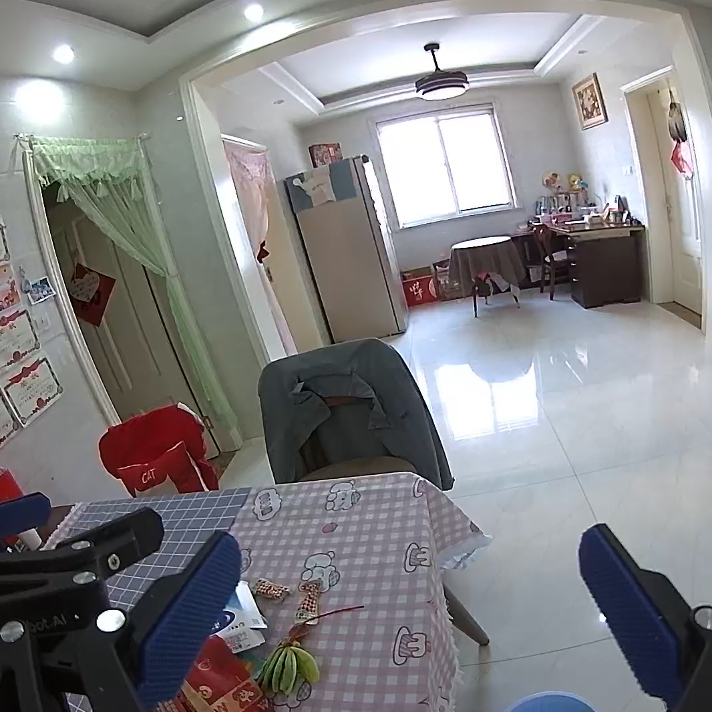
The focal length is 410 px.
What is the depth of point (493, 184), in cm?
432.4
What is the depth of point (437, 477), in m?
1.39
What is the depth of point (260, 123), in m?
2.80
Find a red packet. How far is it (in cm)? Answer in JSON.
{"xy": [222, 690], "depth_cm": 34.3}
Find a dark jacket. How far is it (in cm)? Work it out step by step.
Pixel: (370, 371)
Edges: (265, 434), (429, 410)
Apparent span = sqrt((429 - 265)^2 + (434 - 410)^2) = 166 px
True span ≈ 55.3 cm
Depth = focal length * true span / apparent span = 410 * 55.3 / 166 = 136.6 cm
